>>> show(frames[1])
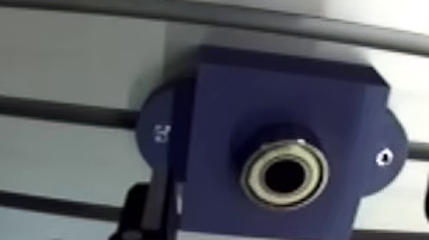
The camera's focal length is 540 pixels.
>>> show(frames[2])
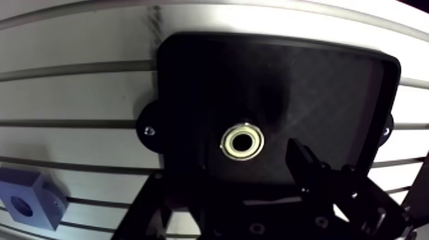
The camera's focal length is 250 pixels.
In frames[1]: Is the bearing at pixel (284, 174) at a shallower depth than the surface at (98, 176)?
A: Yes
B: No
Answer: A
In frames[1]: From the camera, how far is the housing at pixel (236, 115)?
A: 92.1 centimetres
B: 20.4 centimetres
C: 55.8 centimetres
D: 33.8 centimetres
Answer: B
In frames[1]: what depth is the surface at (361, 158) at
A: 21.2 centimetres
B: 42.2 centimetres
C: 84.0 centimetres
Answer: A
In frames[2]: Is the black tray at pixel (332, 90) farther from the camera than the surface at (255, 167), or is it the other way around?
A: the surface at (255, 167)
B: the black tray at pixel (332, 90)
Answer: A
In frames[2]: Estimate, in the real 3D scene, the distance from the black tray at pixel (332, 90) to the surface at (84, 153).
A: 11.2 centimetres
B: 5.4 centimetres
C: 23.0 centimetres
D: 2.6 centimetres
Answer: C
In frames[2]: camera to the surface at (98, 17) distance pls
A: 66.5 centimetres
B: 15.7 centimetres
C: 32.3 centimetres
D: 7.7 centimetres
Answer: B
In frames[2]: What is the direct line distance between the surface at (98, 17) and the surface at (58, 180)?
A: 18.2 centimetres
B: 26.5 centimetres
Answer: A
